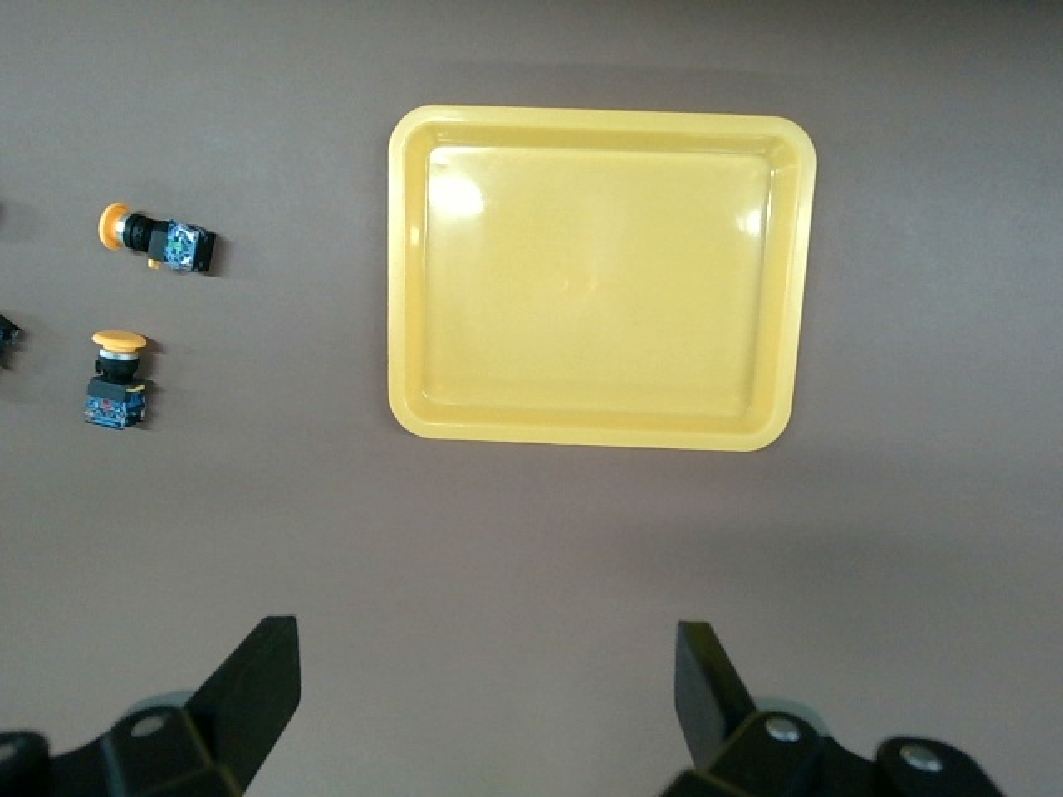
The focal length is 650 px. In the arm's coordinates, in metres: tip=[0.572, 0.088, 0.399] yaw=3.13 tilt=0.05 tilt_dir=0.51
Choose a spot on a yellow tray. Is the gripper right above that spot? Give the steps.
Yellow tray: at (595, 266)
Spot straight below the gripper: (537, 405)
Error right in the picture ≈ 0.050 m
Error up in the picture ≈ 0.119 m
Picture right, in the arm's axes = (cos(yaw), sin(yaw)) = (cos(3.13), sin(3.13)) = (-1.000, 0.012)
Picture up, in the arm's axes = (-sin(yaw), cos(yaw)) = (-0.012, -1.000)
Move = error right × picture right + error up × picture up = 0.050 × (-1.000, 0.012) + 0.119 × (-0.012, -1.000) = (-0.051, -0.118) m
Target = tip + move = (0.572, 0.088) + (-0.051, -0.118) = (0.521, -0.030) m
Length of the move = √((-0.051)² + (-0.118)²) = 0.129 m
Lined up (within 0.02 m)? 0.129 ≥ 0.02, so no
